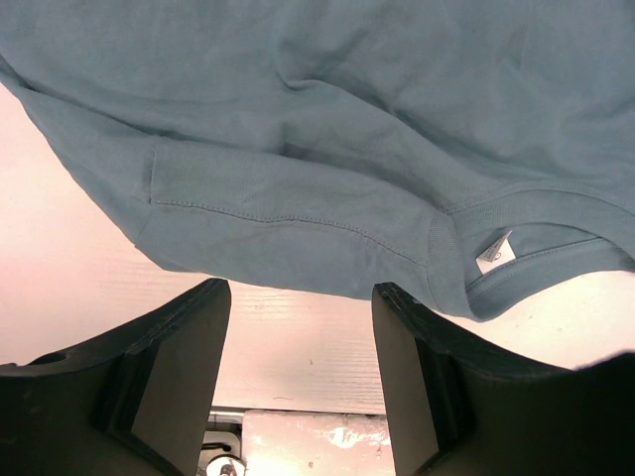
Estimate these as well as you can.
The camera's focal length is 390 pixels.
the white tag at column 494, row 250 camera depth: 0.26 metres
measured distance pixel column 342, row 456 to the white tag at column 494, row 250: 0.19 metres
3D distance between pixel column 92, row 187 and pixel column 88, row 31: 0.08 metres
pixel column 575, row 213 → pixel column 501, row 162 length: 0.06 metres
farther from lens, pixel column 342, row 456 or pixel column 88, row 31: pixel column 342, row 456
